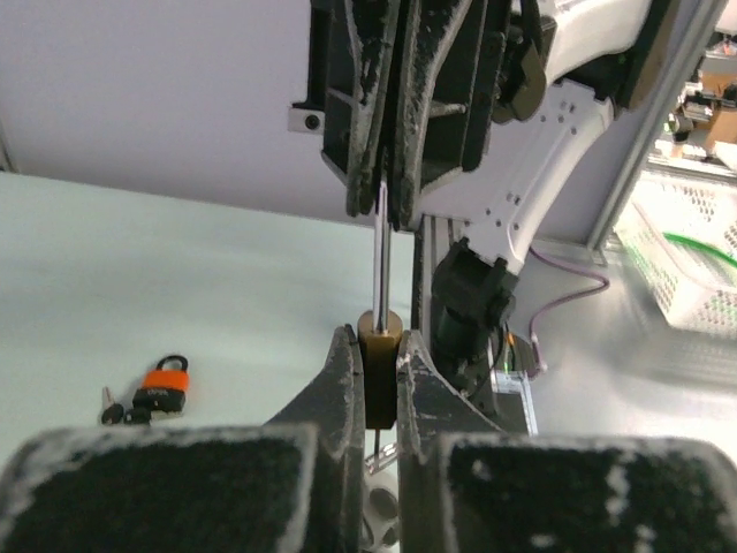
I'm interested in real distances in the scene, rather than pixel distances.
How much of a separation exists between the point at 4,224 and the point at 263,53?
1.433 feet

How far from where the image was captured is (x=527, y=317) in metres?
0.681

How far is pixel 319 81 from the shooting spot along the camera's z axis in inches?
7.48

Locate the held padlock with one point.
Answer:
(380, 380)

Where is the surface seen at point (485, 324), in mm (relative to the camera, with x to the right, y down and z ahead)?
(125, 51, 521)

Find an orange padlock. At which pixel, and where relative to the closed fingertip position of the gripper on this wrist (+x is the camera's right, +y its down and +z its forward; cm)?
(164, 384), offset (-20.9, 8.8, 35.4)

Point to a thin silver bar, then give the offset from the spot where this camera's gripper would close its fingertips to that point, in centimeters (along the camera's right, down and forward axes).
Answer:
(382,254), offset (-0.2, -2.5, -2.7)

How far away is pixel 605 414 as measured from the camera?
1.845 ft

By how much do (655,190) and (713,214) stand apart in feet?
0.369

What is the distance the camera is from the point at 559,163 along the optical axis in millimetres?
476

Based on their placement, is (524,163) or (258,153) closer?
(524,163)

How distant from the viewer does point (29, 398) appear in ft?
1.641

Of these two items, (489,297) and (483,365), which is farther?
(483,365)

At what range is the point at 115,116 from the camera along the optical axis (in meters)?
0.804

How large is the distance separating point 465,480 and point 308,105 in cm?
18.8

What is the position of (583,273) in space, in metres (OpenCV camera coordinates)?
(0.344, -0.005, 0.776)

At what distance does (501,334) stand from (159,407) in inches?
15.29

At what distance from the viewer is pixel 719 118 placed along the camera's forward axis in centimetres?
116.6

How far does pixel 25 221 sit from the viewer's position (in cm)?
72.3

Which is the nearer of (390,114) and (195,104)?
(390,114)
